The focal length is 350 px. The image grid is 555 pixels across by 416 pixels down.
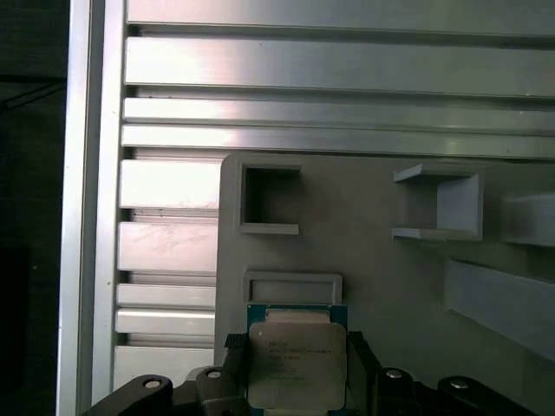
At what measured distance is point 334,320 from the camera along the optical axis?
0.155 m

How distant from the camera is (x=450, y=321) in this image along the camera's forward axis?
0.696 feet

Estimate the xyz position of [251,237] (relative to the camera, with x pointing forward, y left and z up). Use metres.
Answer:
(0.212, 0.015, -0.016)

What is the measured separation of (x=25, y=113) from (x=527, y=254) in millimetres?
1324

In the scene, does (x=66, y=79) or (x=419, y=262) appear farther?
(x=66, y=79)

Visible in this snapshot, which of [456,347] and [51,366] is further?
[51,366]

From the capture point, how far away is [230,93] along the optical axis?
0.730 feet

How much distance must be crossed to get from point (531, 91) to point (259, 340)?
0.230 meters

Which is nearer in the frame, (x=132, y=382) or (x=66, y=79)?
(x=132, y=382)

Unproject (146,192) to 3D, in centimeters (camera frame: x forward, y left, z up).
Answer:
(22.0, 8.3, 1.2)

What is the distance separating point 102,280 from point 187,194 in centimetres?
7.7

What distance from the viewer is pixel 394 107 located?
0.221 m

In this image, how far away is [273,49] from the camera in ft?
0.725

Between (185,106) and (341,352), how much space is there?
172mm

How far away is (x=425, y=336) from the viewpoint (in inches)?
8.34

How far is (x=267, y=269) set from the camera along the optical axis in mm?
212

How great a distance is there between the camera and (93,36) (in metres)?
0.222

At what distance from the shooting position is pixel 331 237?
0.697 ft

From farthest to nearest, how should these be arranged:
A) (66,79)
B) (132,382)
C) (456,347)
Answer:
(66,79), (456,347), (132,382)

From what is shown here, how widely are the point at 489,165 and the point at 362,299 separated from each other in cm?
11.6

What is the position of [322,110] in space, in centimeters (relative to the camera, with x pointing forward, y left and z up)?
(22.1, -3.0, 6.5)

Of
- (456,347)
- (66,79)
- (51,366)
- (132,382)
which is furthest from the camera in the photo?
(51,366)

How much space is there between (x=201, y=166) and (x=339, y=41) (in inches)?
4.82
